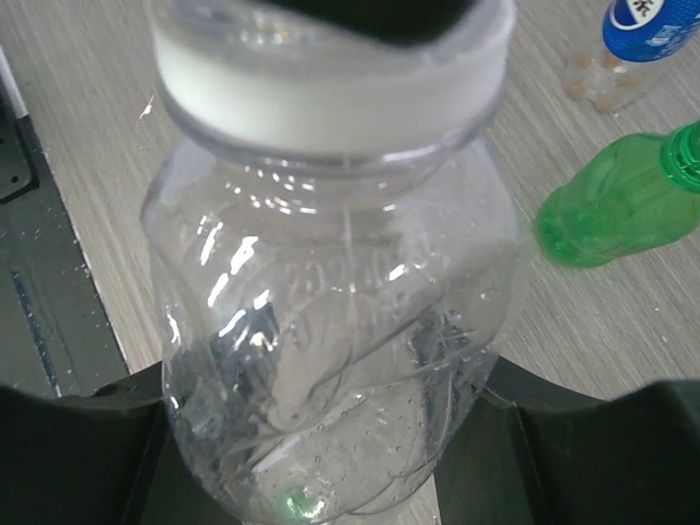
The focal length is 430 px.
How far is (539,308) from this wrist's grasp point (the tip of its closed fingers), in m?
0.22

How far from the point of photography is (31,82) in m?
0.39

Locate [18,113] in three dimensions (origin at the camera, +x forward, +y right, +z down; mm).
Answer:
(383, -301, -134)

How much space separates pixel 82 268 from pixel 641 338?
0.44 meters

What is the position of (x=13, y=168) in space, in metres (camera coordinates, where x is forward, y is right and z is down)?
(0.367, -0.293, -0.081)

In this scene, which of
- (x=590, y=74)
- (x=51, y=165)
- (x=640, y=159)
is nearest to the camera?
(x=640, y=159)

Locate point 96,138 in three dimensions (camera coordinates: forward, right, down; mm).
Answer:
(372, -224, -109)

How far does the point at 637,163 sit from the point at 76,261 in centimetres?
40.1

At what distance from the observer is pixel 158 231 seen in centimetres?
35.5

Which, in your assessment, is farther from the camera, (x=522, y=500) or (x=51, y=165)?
(x=51, y=165)

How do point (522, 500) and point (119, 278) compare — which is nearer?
point (522, 500)

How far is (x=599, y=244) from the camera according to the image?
243 millimetres

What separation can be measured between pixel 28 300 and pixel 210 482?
36.0cm

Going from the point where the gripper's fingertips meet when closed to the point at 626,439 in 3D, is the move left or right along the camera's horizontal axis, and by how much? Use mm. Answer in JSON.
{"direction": "right", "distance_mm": 29}

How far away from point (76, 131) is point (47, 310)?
0.16m

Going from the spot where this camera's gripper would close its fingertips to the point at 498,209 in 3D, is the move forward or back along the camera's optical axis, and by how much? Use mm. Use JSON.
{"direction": "forward", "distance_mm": 188}

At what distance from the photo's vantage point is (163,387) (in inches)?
2.99

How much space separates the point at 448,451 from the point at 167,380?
0.06 metres

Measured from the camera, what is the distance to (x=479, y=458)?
75 millimetres

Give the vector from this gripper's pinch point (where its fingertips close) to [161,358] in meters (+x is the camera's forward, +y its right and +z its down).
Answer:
(0.187, -0.147, 0.058)

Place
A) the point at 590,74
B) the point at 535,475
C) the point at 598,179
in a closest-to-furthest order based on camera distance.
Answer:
the point at 535,475, the point at 598,179, the point at 590,74

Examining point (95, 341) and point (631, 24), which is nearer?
point (631, 24)

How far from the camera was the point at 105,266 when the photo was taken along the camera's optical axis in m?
0.35

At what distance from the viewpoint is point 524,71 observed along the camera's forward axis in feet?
1.14

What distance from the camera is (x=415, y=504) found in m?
0.30

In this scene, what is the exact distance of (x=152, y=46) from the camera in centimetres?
38.2

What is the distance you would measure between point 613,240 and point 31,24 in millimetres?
516
